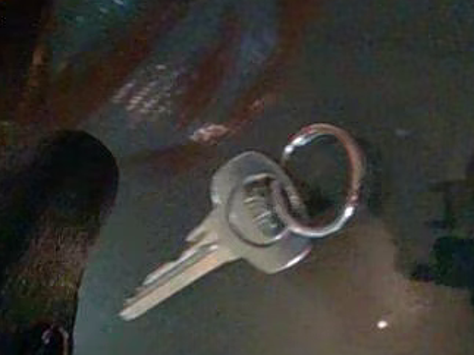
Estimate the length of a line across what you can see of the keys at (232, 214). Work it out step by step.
Real size ≈ 2.5 cm
Edges: (215, 173), (254, 264)
Apparent size = sqrt((254 - 215)^2 + (264 - 173)^2) = 99 px
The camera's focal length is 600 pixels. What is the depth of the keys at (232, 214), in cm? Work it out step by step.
Depth = focal length * real size / apparent size = 600 * 2.5 / 99 = 15.2 cm
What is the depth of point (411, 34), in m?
0.133
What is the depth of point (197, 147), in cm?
16.0
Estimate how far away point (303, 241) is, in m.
0.143
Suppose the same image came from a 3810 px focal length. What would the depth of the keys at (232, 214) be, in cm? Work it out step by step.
Depth = focal length * real size / apparent size = 3810 * 2.5 / 99 = 96.2 cm
